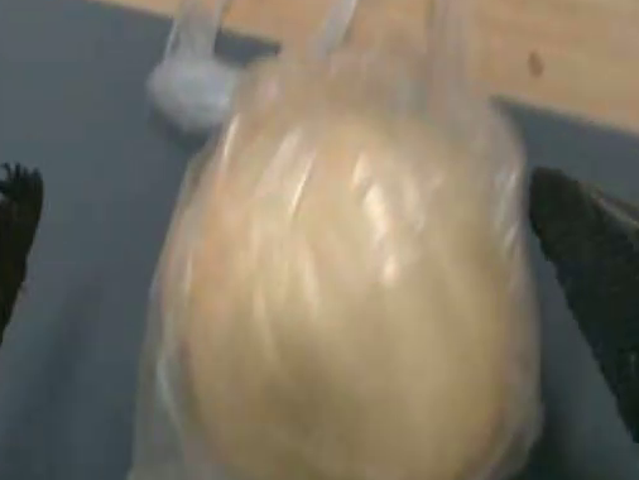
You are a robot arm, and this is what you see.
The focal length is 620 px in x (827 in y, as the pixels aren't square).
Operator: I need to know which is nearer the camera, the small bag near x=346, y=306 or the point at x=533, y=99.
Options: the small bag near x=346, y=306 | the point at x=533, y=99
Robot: the small bag near x=346, y=306
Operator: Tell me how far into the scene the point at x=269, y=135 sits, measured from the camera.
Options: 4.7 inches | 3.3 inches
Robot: 4.7 inches
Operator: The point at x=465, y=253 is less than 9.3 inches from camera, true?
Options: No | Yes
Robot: Yes
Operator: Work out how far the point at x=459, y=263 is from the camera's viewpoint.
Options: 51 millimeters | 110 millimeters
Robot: 110 millimeters
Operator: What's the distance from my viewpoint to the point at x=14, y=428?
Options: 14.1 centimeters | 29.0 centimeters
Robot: 14.1 centimeters
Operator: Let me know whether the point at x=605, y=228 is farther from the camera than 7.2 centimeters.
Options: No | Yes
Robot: Yes
